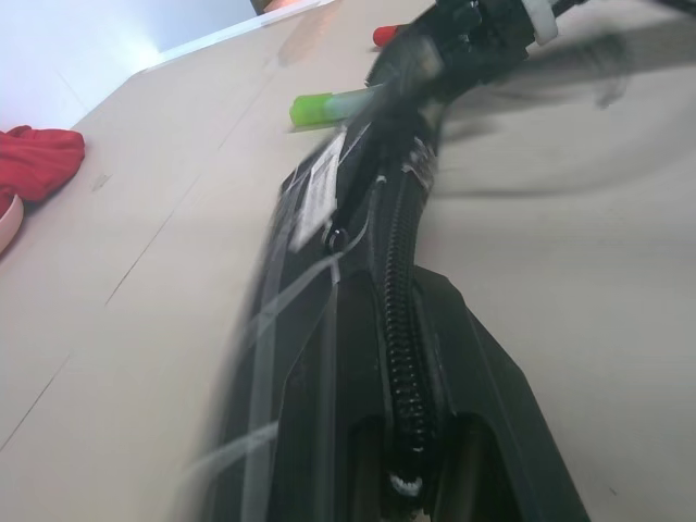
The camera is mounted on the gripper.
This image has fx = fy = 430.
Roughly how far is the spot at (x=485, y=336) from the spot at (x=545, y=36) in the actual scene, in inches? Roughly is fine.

8 inches

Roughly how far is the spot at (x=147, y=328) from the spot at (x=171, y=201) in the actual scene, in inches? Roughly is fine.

5 inches

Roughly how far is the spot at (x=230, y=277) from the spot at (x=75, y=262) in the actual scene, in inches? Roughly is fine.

7 inches

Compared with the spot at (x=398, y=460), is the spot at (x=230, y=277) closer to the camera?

Nope

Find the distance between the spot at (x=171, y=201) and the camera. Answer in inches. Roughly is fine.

13 inches

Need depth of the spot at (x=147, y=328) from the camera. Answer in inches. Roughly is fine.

9 inches

